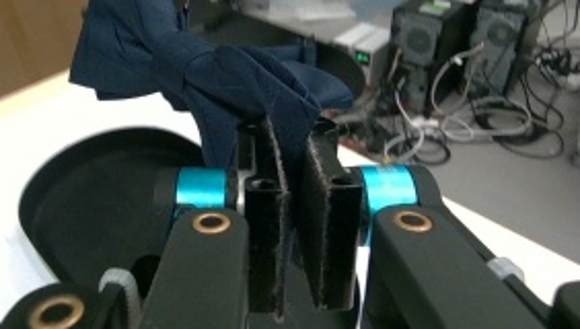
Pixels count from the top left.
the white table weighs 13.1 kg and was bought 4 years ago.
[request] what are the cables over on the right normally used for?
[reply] they're used to carry power or signals between devices.
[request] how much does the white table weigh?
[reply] the white table weighs 13.1 kg.
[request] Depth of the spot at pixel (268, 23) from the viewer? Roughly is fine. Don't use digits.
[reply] Nineteen centimetres
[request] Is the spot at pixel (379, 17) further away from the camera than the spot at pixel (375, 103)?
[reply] Yes
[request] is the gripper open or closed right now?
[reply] mostly closed
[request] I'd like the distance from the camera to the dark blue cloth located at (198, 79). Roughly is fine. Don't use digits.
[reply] Thirteen centimetres
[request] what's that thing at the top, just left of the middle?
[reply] it's a piece of dark blue cloth.
